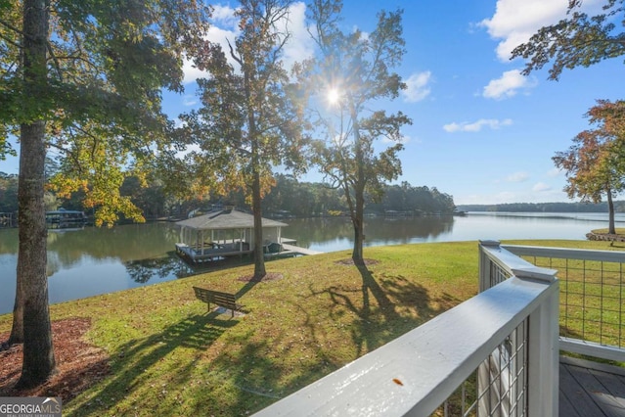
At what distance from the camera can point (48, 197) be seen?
28319mm

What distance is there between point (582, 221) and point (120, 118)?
3060 inches

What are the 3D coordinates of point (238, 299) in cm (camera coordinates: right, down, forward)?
(-216, 263, 828)

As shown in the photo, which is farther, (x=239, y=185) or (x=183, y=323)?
(x=239, y=185)

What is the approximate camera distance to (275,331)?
5935mm

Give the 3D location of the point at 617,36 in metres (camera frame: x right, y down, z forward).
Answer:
(6.32, -3.55, 5.92)

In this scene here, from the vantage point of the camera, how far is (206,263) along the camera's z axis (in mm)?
17015

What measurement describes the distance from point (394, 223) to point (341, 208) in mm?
19318

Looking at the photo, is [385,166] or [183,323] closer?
[183,323]

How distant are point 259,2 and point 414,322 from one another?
11.4 metres

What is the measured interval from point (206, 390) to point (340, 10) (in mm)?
13336

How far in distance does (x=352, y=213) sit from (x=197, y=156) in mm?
7040

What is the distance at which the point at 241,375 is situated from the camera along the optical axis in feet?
14.4

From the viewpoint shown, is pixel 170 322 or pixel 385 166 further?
pixel 385 166

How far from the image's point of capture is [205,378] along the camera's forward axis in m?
4.35

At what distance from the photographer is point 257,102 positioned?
32.8 ft

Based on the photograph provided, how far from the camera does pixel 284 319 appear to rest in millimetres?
6537

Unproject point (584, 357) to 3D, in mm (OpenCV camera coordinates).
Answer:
(3539, 1942, 3715)

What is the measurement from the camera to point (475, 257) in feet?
39.1

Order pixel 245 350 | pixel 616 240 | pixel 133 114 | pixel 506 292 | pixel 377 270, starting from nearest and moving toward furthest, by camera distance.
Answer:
pixel 506 292, pixel 133 114, pixel 245 350, pixel 377 270, pixel 616 240

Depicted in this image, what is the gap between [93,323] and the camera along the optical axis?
6.77 m

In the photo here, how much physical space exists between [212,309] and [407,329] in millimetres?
4792

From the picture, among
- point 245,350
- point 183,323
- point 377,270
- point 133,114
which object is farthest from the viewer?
point 377,270
